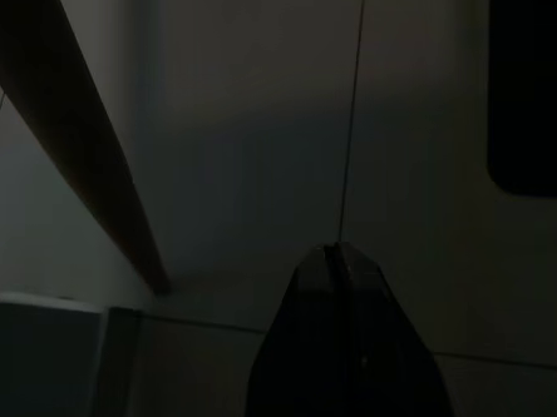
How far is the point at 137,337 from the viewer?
27.01 inches

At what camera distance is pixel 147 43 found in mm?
808

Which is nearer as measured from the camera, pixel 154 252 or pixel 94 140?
pixel 94 140

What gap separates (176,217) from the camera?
722 mm

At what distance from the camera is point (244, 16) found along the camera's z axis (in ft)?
2.621

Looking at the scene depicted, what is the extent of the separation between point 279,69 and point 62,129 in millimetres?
530

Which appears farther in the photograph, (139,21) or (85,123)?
(139,21)

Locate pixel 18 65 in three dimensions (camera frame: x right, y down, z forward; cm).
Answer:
(-12.2, -6.7, 23.7)

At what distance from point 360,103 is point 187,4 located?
0.331m

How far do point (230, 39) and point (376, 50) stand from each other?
0.231 metres

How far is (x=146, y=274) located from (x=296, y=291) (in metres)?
0.547

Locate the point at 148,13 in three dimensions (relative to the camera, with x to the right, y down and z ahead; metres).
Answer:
(-0.211, -0.319, 0.818)

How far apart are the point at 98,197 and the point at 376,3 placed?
583 mm

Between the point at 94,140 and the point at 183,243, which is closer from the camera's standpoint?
the point at 94,140

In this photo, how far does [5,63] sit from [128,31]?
0.631 metres

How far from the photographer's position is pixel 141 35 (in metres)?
0.812

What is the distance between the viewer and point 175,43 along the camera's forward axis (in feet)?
2.637

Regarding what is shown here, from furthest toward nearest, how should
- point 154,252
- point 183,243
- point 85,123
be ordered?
point 183,243
point 154,252
point 85,123

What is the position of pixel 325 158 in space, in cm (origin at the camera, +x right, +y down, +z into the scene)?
(6.8, -7.2, 72.3)

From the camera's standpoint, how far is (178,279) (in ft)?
2.291

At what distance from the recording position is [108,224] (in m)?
0.434

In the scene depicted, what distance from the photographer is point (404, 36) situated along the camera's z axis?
0.758 meters

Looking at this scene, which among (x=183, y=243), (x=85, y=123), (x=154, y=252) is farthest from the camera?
(x=183, y=243)
